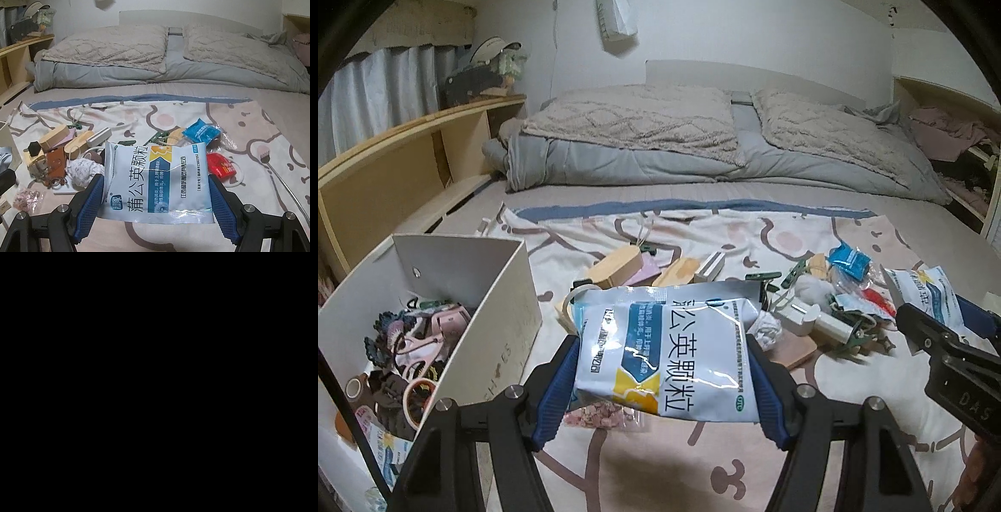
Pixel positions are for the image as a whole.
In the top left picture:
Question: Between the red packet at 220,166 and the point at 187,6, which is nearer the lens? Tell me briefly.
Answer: The red packet at 220,166, I think.

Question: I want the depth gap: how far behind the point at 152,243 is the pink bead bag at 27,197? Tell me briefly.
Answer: Approximately 1.3 inches.

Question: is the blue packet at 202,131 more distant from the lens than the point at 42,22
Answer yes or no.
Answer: no

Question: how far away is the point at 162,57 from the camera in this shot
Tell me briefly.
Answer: Close to 29.2 inches.

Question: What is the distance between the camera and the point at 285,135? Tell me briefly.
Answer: The camera is 14.4 inches from the point at 285,135.

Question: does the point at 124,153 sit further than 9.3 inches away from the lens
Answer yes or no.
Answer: no

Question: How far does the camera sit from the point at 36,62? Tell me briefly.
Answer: About 25.3 inches.

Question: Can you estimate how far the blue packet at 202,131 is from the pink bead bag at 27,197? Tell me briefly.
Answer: It comes to 15.5 inches.

